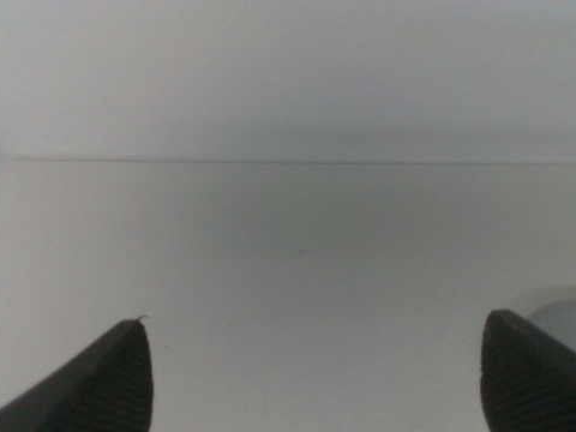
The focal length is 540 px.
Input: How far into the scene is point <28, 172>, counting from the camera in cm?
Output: Depth: 55.8 centimetres.
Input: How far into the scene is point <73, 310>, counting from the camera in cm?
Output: Around 45.4 centimetres.
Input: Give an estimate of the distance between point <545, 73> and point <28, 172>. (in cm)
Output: approx 51.8 centimetres
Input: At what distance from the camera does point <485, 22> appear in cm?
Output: 47.5 centimetres or so.
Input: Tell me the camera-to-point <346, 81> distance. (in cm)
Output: About 51.1 centimetres.
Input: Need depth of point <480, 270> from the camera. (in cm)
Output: That's 50.7 centimetres.
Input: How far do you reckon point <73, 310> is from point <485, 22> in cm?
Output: About 42.9 centimetres.
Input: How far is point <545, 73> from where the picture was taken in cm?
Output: Depth: 51.7 centimetres.
